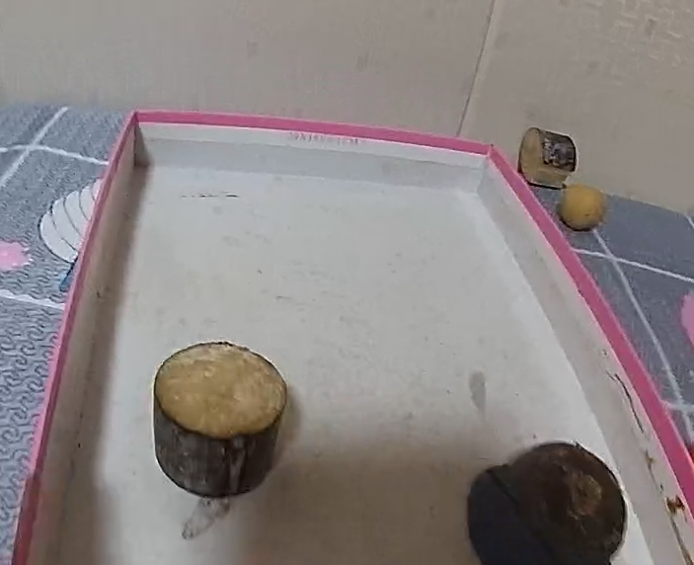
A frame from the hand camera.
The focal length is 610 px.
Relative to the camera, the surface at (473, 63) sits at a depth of 33.9 cm.
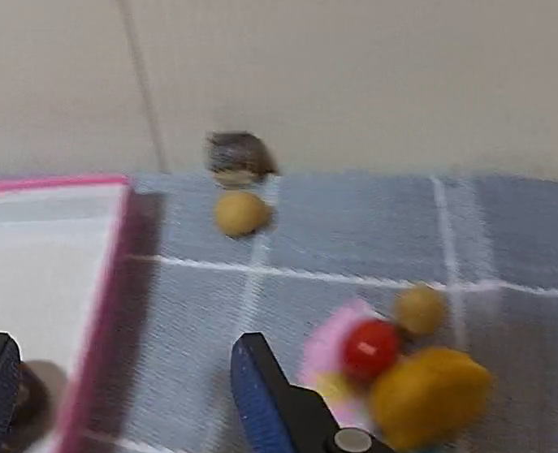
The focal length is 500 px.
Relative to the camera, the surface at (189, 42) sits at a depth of 27.4 cm.
